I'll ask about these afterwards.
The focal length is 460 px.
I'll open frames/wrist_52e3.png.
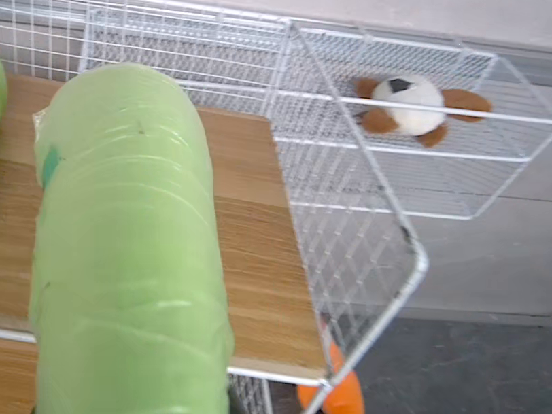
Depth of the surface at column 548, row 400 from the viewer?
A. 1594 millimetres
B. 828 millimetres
B
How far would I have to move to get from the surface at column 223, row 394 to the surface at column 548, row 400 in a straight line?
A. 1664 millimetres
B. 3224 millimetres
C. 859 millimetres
C
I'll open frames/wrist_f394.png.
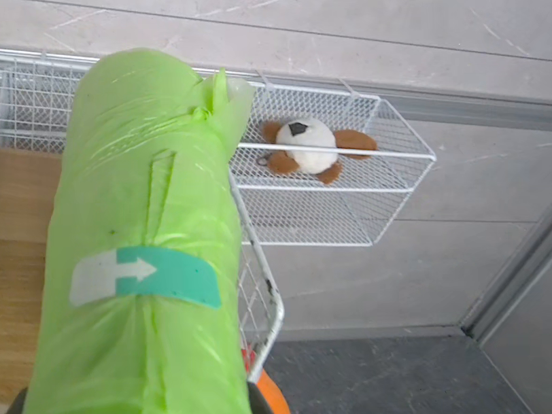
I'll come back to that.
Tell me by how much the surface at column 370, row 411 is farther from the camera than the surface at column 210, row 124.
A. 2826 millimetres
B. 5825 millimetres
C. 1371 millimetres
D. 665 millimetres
D
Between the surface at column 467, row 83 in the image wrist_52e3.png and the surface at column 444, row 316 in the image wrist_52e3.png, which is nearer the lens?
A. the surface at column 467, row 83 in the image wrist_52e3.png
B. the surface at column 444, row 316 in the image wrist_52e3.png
A
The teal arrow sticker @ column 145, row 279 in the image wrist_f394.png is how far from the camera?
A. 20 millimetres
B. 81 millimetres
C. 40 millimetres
B
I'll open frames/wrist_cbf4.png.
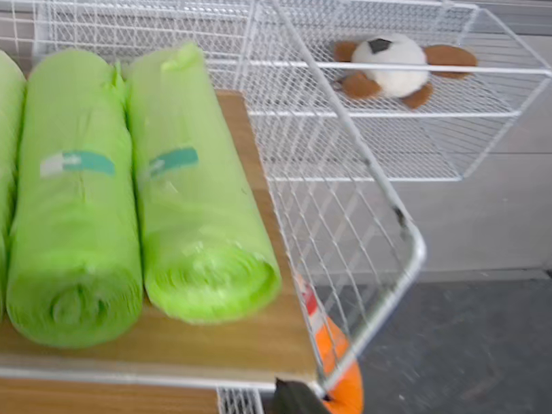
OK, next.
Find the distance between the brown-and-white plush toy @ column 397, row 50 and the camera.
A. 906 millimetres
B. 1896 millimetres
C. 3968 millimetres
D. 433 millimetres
D
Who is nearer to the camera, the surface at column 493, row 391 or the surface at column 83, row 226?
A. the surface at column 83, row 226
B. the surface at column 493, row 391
A
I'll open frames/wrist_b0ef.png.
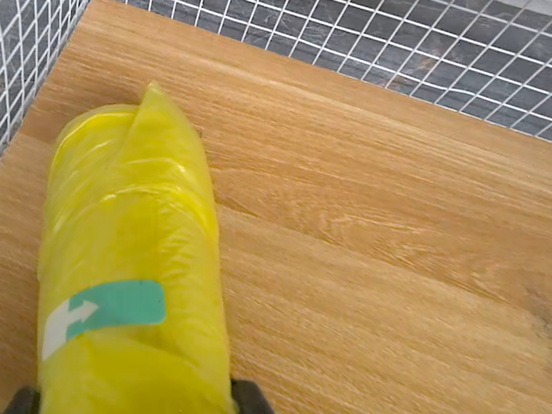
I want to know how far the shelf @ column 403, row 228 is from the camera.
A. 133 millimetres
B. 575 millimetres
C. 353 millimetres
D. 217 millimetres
D
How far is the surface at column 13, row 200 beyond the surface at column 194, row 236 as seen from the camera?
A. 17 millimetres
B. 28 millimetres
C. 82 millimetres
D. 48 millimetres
D
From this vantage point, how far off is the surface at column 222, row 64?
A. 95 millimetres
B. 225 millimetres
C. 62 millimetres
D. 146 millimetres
B
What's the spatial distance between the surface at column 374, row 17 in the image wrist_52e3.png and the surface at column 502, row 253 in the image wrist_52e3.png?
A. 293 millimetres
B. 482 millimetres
B
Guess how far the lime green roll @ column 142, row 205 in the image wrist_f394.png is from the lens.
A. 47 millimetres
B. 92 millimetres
B
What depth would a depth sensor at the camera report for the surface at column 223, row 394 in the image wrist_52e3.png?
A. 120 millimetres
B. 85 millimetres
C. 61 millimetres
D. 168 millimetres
B
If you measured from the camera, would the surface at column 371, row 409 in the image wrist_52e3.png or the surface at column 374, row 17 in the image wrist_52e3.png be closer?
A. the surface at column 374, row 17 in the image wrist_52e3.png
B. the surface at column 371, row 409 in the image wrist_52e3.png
A
